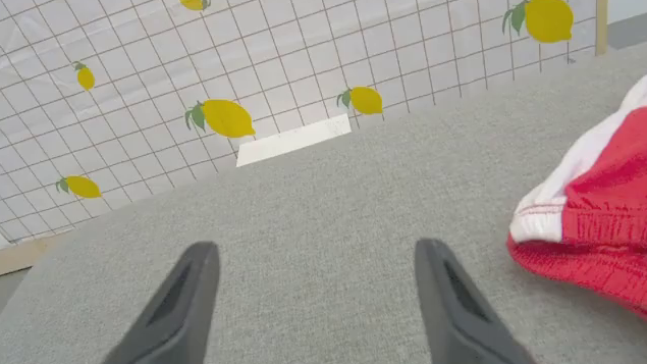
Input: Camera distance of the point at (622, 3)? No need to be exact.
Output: 109 centimeters
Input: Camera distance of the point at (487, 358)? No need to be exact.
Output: 8 centimeters
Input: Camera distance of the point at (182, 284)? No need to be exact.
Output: 9 centimeters
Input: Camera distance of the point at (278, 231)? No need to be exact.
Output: 33 centimeters
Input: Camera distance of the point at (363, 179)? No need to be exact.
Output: 36 centimeters
